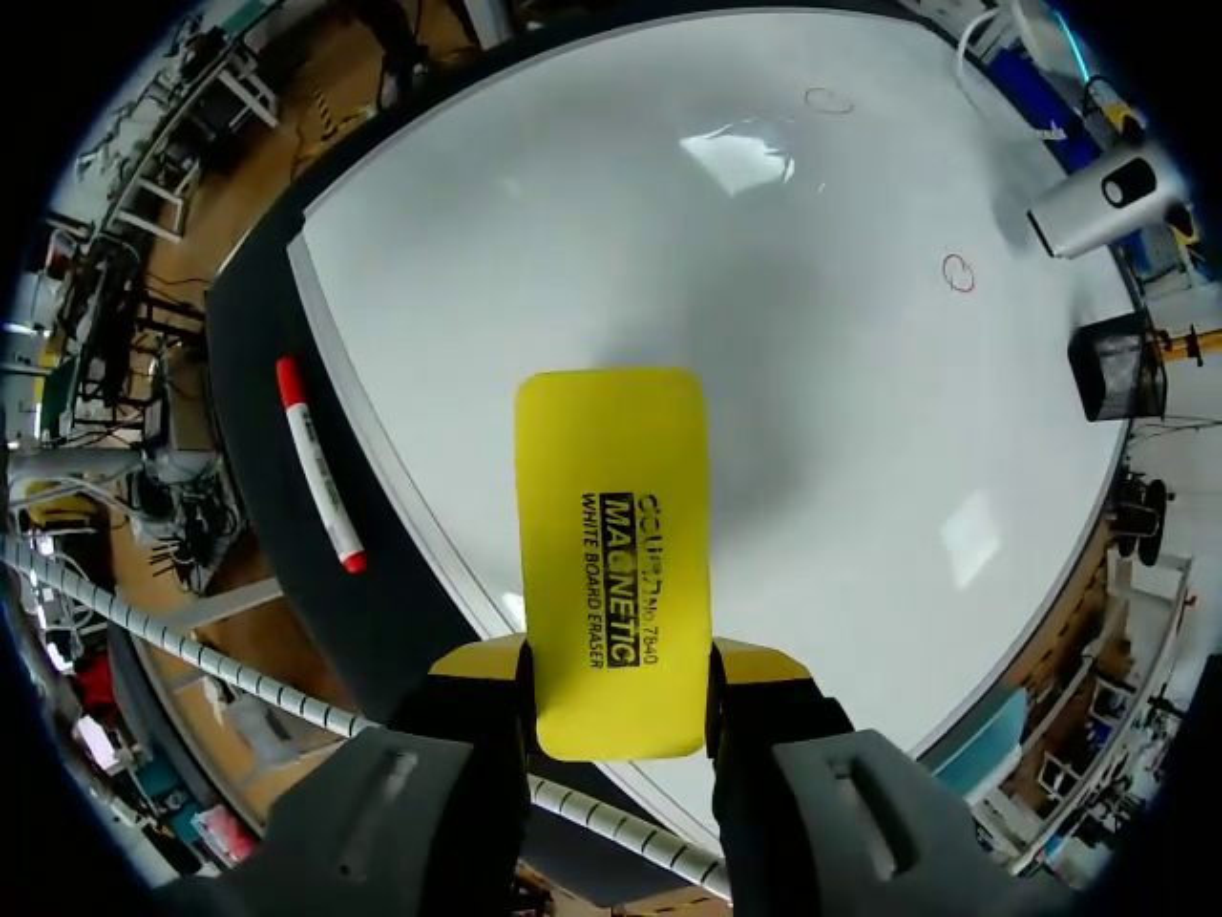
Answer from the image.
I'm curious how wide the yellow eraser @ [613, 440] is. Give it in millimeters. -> Looks like 42 mm.
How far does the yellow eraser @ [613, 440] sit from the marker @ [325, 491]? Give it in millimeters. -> roughly 188 mm
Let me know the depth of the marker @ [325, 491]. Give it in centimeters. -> 18.1 cm from the camera.
